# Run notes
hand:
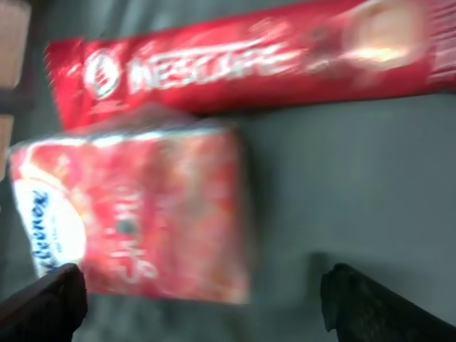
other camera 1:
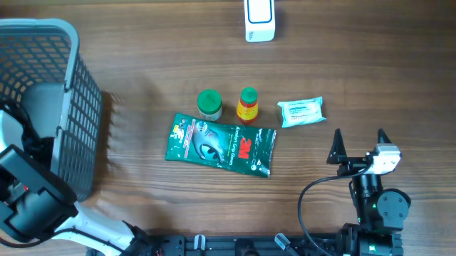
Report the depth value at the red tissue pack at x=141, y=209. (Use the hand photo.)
~8.9 cm
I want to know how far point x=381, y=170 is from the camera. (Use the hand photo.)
~10.1 cm
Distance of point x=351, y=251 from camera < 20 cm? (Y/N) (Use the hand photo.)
Y
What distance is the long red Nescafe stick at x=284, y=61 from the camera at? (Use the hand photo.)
~8.9 cm
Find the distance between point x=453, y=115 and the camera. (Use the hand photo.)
~9.4 cm
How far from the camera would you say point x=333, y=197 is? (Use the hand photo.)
~10.5 cm
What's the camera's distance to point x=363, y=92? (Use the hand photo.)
~9.0 cm
